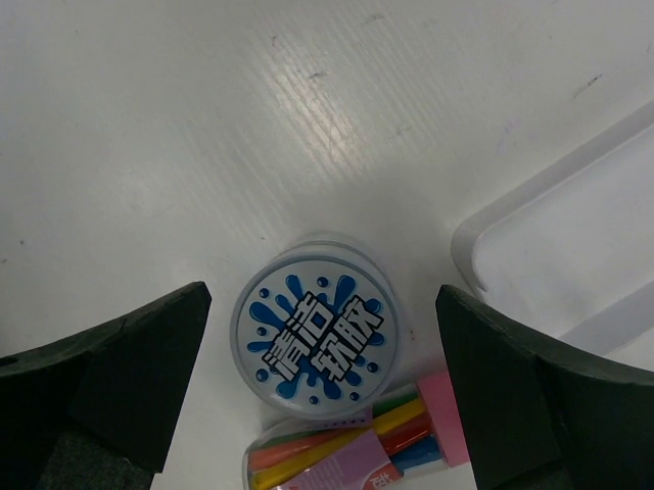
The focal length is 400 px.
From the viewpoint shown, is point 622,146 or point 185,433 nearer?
point 622,146

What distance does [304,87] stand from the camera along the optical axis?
7.90 inches

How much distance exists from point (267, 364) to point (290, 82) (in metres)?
0.14

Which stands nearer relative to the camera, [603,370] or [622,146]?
[603,370]

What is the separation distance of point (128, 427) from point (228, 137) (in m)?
0.15

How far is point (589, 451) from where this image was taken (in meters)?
0.06

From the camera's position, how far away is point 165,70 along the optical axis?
0.20 m

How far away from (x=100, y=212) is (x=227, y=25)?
118 millimetres

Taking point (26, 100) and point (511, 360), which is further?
point (26, 100)

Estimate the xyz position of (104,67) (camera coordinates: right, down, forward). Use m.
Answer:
(-0.118, -0.089, 0.202)

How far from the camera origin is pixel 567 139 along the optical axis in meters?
0.20

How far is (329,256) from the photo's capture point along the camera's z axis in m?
0.14

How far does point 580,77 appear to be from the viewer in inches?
7.73

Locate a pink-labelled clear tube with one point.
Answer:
[353, 454]

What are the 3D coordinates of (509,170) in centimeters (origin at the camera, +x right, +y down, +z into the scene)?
(8.8, -3.6, 20.3)

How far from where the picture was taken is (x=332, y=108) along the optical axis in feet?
0.66

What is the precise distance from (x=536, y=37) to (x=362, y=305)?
0.526 ft

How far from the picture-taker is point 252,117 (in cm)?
20.3
